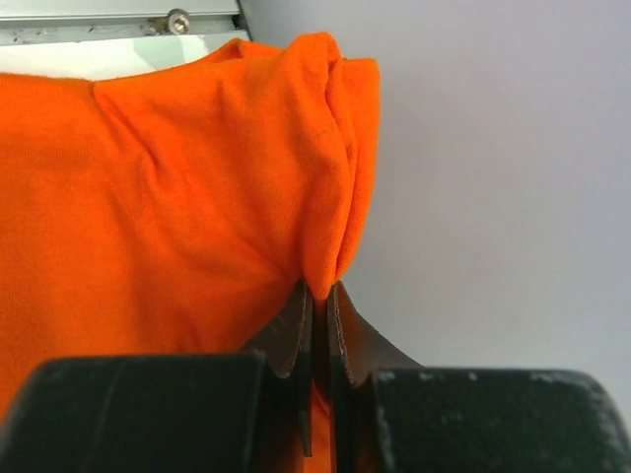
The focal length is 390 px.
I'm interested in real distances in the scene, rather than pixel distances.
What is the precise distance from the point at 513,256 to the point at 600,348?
0.048 meters

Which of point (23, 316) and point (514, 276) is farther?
point (514, 276)

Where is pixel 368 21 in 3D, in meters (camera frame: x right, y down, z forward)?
(0.020, -0.099, 0.173)

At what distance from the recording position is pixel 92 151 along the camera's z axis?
4.95 inches

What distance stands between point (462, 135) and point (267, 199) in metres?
0.088

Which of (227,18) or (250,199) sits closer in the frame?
(250,199)

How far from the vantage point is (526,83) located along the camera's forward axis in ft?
0.449

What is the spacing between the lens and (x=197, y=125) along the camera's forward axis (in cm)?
13.2

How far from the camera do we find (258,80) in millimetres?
128

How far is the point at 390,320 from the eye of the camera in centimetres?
22.7

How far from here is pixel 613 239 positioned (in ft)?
0.444

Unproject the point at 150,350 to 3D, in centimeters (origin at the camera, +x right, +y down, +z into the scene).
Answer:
(-6.0, 3.7, 13.2)

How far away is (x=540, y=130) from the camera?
139 mm

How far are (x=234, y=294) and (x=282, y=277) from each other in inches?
0.71

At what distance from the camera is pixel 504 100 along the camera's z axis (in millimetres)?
144

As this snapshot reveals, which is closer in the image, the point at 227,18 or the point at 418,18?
the point at 418,18

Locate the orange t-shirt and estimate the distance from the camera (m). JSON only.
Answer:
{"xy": [149, 197], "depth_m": 0.132}

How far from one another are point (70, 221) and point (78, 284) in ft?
0.067
